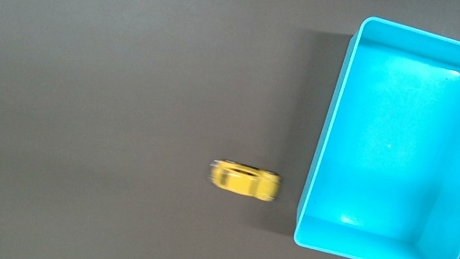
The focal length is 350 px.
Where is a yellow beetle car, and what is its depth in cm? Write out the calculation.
Pixel: (244, 179)
Endpoints: (211, 171), (277, 188)
Apparent span = √((277 - 211)² + (188 - 171)²) = 68 px
Physical span ≈ 11.6 cm
Depth = focal length × physical span / apparent span = 350 × 11.6 / 68 = 59.7 cm
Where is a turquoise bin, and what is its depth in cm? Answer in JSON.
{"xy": [427, 111], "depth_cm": 55.1}
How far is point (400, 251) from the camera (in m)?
0.565
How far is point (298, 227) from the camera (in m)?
0.495
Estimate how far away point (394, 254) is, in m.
0.551
